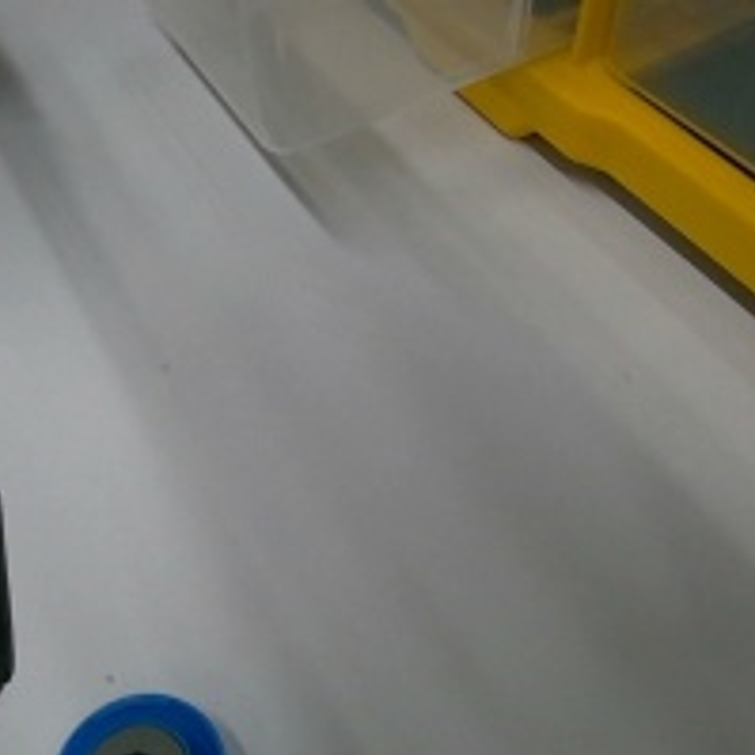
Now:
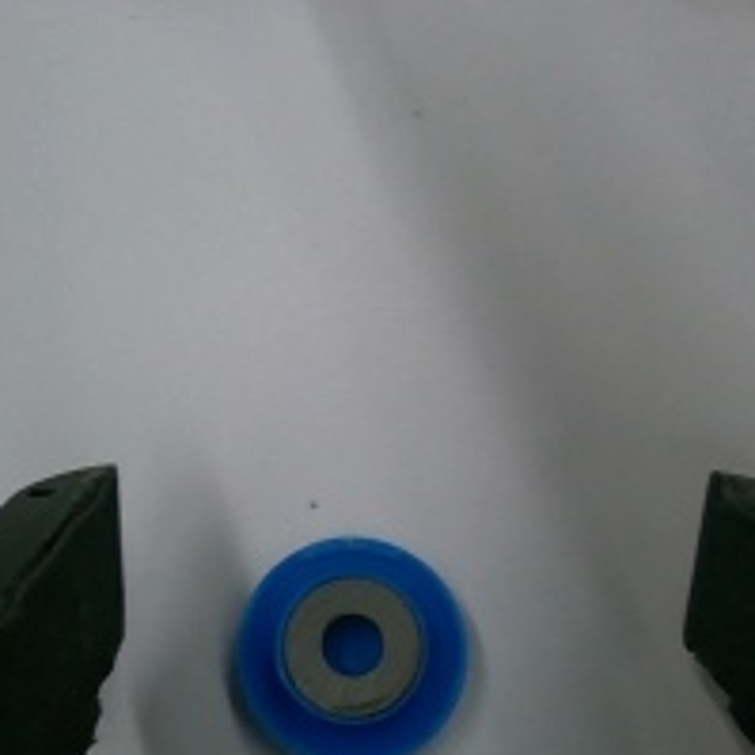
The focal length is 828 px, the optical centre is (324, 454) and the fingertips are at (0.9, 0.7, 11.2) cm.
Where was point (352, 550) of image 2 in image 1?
[131, 703]
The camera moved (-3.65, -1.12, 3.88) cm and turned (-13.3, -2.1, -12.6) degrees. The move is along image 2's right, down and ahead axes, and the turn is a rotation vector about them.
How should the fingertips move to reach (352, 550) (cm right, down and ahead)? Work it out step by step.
Same point in image 1: (131, 703)
Lens distortion: small
Corrected for the turn = (131, 703) rotated by (13.3, 2.1, 12.6) degrees = (142, 462)
Parallax in x = 142 - 352 = -210 px
Pixels from centre = 142 - 324 = -182 px
Depth = (focal length * move right - pixels from centre * move ahead) / parallax = (828 * (-3.65) - (-182) * 3.88) / (-210) = (-3022.2 - (-706.16)) / (-210) = -2316.04 / (-210) = 11.0 cm
Right of the camera = (x - centre x) * depth / focal length = (352 - 324) * 11.0 / 828 = 0.4 cm
Down from the camera = (y - centre y) * depth / focal length = (550 - 454) * 11.0 / 828 = 1.3 cm
Offset = (right, down, depth) - fingertips = (0.4, 1.3, 11.0) - (0.9, 0.7, 11.2) = (-0.5, 0.6, -0.2) cm
Between the fingers? yes
